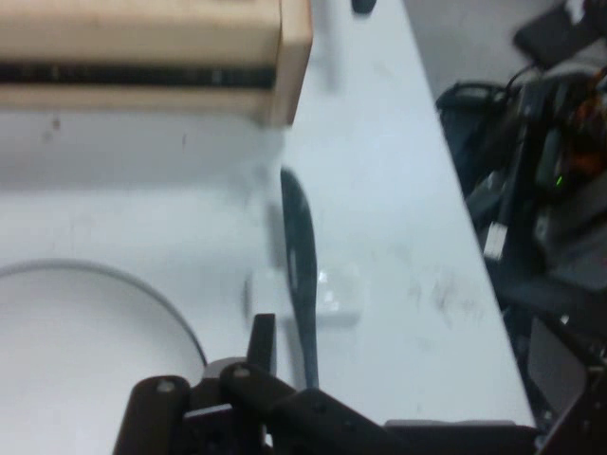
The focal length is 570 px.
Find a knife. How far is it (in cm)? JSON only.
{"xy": [296, 209], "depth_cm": 35.4}
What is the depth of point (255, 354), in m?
0.146
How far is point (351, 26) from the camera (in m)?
0.444
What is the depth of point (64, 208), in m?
0.367
